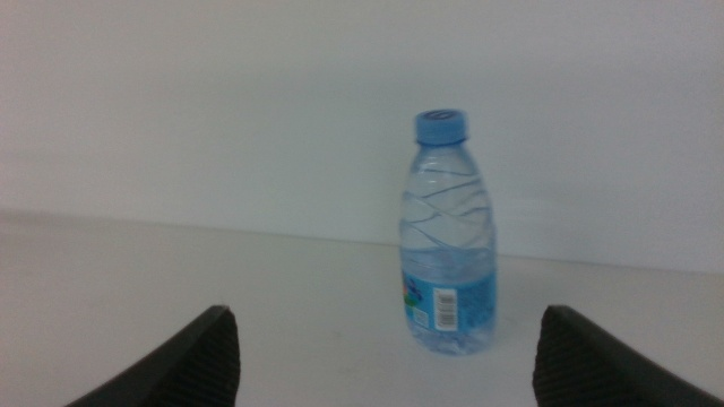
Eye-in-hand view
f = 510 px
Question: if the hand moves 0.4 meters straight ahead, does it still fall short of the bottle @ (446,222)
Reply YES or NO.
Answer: NO

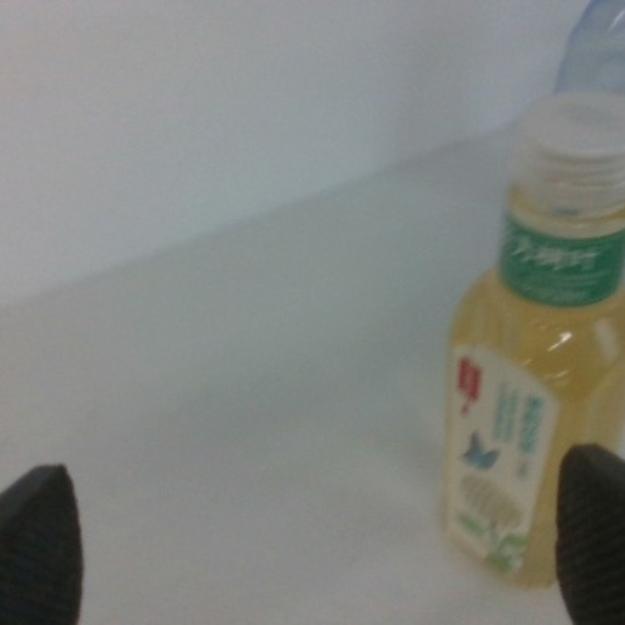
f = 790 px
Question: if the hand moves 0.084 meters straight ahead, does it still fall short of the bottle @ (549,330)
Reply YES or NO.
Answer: YES

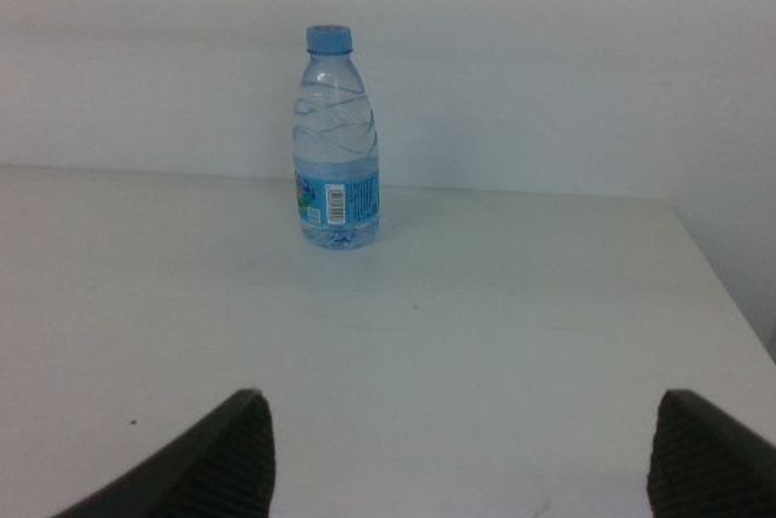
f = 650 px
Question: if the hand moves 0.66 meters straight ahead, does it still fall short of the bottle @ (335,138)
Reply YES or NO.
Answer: NO

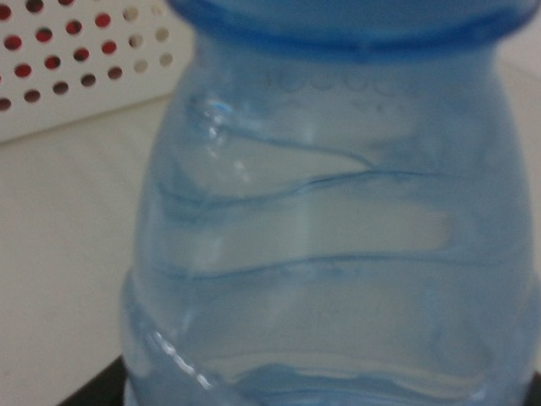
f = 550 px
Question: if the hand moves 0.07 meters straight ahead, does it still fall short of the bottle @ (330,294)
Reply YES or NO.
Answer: YES

